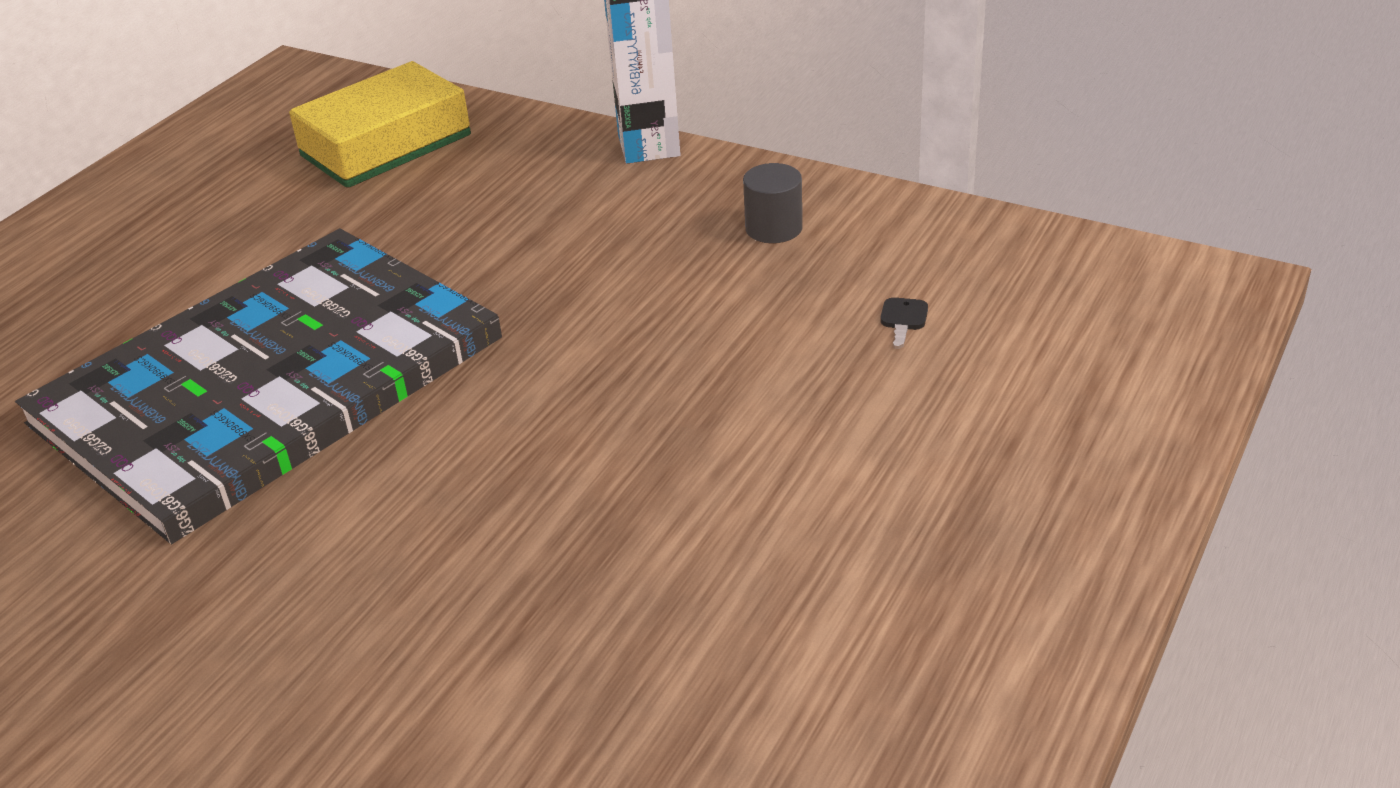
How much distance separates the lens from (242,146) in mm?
1160

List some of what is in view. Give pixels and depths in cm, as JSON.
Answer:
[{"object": "book", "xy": [256, 380], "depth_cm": 89.6}, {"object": "cylinder", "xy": [773, 202], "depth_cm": 99.1}]

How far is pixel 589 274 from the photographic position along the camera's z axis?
0.99 metres

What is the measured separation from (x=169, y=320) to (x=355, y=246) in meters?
0.13

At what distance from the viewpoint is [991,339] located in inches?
36.00

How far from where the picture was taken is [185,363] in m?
0.91

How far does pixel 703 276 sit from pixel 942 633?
338 millimetres

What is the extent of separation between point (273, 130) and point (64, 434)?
1.271 feet

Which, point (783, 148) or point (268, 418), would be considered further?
point (783, 148)

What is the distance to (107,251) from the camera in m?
1.05

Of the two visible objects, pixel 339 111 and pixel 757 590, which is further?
pixel 339 111

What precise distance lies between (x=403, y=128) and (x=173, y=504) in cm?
39.5

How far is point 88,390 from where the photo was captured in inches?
35.36

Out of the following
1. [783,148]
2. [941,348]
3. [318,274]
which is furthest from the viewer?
[783,148]

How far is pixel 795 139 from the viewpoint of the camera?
8.938ft

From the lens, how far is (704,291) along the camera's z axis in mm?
972

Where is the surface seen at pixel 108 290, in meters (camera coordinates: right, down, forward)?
(-0.397, -0.069, 1.014)

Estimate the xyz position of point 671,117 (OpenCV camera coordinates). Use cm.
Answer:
(-2.1, -19.9, 108.8)
